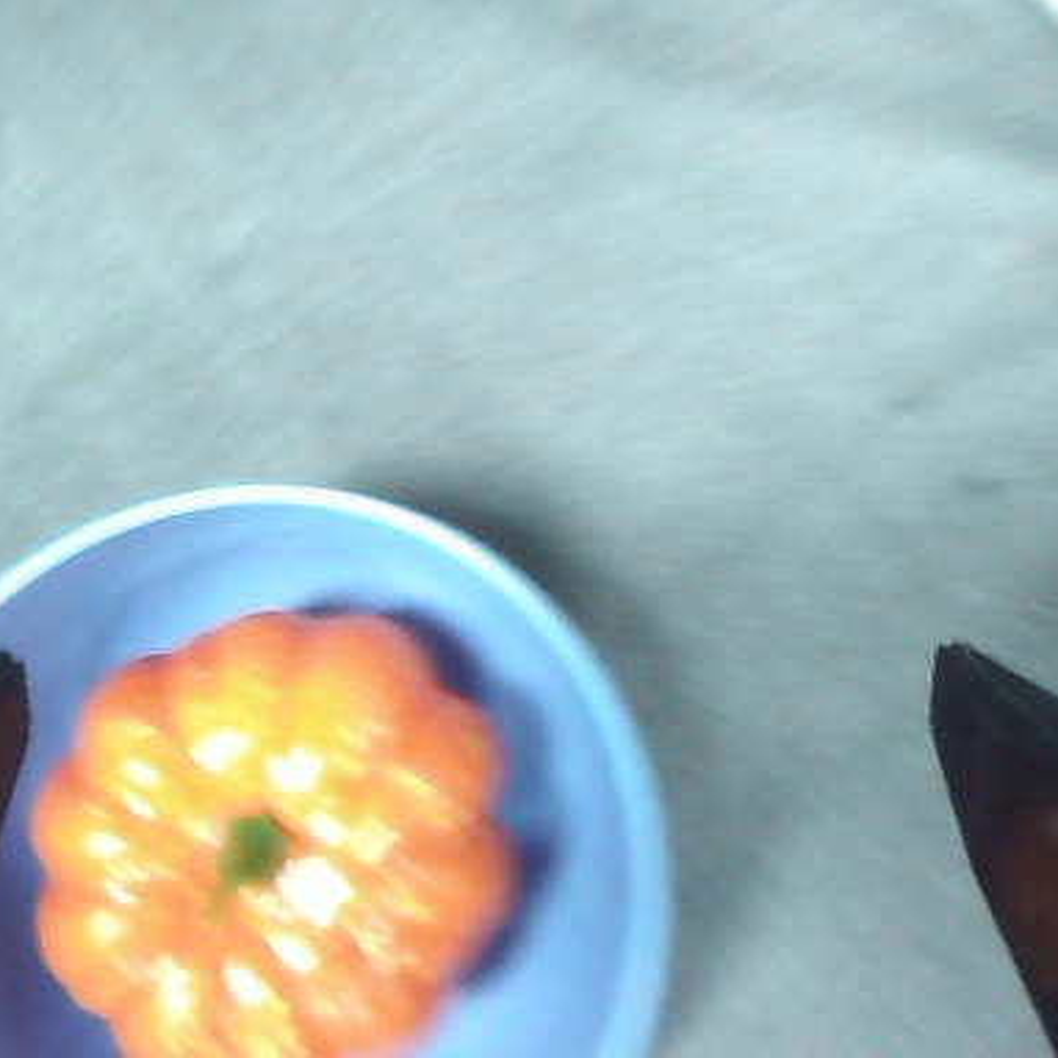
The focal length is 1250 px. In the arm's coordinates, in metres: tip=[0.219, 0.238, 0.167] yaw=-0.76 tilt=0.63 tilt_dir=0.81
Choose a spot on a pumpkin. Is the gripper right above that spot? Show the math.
Pumpkin: pixel (278, 862)
Going straight down, the gripper lands at: (481, 703)
Offset right in the picture ≈ -0.032 m
Offset up in the picture ≈ -0.025 m
Picture right, in the arm's axes = (cos(yaw), sin(yaw)) = (cos(-0.76), sin(-0.76)) = (0.725, -0.689)
Picture up, in the arm's axes = (-sin(yaw), cos(yaw)) = (0.689, 0.725)
Move = offset right × picture right + offset up × picture up = -0.032 × (0.725, -0.689) + (-0.025) × (0.689, 0.725) = (-0.040, 0.004) m
Goal = tip + move = (0.219, 0.238) + (-0.040, 0.004) = (0.179, 0.242) m
Distance to move = √((-0.040)² + 0.004²) = 0.040 m
Lined up (within 0.02 m)? 0.040 ≥ 0.02, so no
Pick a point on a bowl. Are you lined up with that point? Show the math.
Bowl: pixel (162, 571)
Going straight down, the gripper lands at: (481, 703)
Offset right in the picture ≈ -0.058 m
Offset up in the picture ≈ 0.023 m
Picture right, in the arm's axes = (cos(yaw), sin(yaw)) = (cos(-0.76), sin(-0.76)) = (0.725, -0.689)
Picture up, in the arm's axes = (-sin(yaw), cos(yaw)) = (0.689, 0.725)
Move = offset right × picture right + offset up × picture up = -0.058 × (0.725, -0.689) + 0.023 × (0.689, 0.725) = (-0.026, 0.057) m
Goal = tip + move = (0.219, 0.238) + (-0.026, 0.057) = (0.193, 0.295) m
Distance to move = √((-0.026)² + 0.057²) = 0.063 m
Lined up (within 0.02 m)? 0.063 ≥ 0.02, so no
